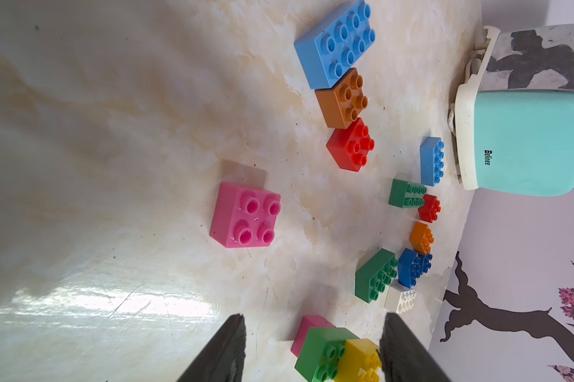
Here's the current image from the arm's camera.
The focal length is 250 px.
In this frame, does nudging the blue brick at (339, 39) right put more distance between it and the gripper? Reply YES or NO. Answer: YES
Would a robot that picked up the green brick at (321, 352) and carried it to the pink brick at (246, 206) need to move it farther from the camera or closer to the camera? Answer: closer
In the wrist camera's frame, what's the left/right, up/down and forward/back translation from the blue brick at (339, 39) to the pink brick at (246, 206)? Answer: left: 5.2 centimetres, then down: 9.9 centimetres, then back: 3.1 centimetres
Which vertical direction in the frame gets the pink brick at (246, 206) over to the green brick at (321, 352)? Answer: down
